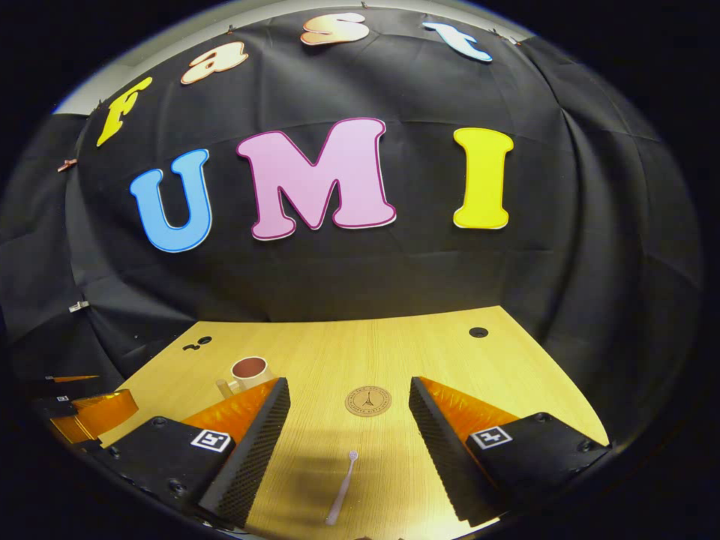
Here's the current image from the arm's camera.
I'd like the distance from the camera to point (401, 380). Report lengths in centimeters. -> It's 45.0cm away.
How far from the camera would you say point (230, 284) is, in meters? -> Point (230, 284) sits about 0.671m away.
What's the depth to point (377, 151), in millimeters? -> 500mm, roughly.
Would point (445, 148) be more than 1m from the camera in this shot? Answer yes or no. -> No
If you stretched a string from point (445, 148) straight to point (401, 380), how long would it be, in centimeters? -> About 60.4cm apart.
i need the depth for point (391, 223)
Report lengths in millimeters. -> Around 584mm.
